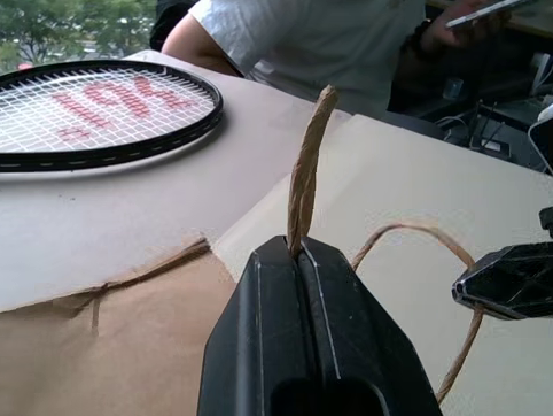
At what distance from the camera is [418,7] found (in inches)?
36.11

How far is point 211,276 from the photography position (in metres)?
0.328

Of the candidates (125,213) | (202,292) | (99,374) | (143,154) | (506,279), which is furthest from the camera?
(143,154)

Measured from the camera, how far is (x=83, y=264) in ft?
1.046

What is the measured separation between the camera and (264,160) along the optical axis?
47.9cm

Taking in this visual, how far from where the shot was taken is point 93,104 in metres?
0.495

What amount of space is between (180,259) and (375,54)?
2.248ft

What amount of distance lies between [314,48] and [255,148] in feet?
1.280

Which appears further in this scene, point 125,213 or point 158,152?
point 158,152

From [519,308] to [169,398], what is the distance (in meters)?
0.181

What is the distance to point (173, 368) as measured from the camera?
0.261 meters

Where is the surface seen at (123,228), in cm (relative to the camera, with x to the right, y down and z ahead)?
(-12.4, 1.6, 35.9)

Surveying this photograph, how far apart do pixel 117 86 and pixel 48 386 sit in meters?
0.395

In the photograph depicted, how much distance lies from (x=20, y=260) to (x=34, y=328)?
0.217 feet

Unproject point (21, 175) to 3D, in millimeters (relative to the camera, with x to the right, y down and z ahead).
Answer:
(-227, -29, 392)

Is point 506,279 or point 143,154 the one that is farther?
point 143,154

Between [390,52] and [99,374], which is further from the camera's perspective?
[390,52]

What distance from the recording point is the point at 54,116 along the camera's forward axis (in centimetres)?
45.8

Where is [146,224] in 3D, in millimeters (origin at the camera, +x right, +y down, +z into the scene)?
(-107, 14, 366)

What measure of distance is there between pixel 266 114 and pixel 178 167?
0.173 metres

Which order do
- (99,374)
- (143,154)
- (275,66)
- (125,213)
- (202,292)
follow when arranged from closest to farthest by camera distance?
(99,374), (202,292), (125,213), (143,154), (275,66)

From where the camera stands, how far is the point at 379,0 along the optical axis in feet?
2.751

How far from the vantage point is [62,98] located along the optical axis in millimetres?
494
